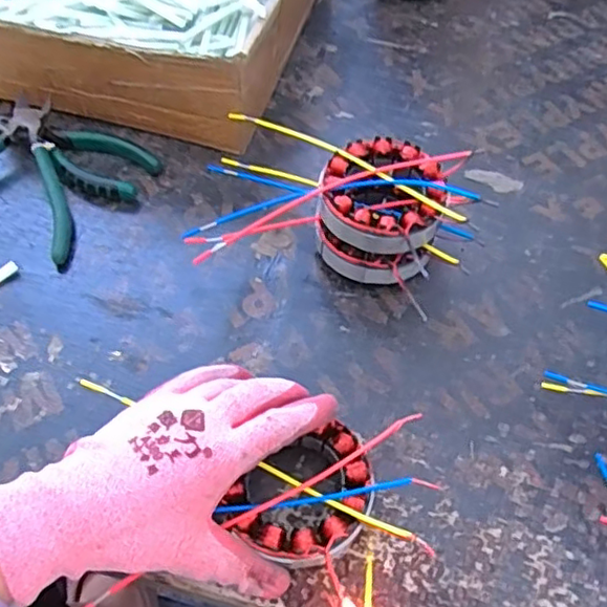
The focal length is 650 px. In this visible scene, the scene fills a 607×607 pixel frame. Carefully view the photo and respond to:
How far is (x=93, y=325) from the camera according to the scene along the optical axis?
44.3cm

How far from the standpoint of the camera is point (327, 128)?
565 millimetres

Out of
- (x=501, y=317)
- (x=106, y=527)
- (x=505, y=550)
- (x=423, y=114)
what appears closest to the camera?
(x=106, y=527)

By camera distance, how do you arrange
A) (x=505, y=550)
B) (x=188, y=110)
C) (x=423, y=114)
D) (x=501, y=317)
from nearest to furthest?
(x=505, y=550), (x=501, y=317), (x=188, y=110), (x=423, y=114)

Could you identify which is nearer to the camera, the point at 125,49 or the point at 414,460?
the point at 414,460

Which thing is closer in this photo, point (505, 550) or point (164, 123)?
point (505, 550)

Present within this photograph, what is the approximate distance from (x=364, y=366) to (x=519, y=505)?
0.424ft

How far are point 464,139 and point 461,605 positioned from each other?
376 millimetres

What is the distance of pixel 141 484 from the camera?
0.300m

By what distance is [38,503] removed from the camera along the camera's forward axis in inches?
11.35

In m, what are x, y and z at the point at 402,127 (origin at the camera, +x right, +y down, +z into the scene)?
(0.086, -0.151, 0.567)

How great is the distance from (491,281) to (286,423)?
21.3cm

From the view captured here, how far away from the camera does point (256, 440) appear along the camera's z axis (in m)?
0.330

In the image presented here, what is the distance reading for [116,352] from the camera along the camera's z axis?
17.06 inches

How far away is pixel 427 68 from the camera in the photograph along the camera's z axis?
24.22 inches

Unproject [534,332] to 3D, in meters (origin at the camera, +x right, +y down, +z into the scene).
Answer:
(0.162, 0.021, 0.453)

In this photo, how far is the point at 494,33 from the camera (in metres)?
0.649

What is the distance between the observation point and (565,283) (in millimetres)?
477

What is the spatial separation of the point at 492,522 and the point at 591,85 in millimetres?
436

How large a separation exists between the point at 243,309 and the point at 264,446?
0.468 ft

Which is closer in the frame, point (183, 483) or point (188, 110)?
point (183, 483)

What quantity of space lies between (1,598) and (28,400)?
0.149 meters

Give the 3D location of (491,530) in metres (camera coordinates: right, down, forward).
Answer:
(0.110, 0.133, 0.374)
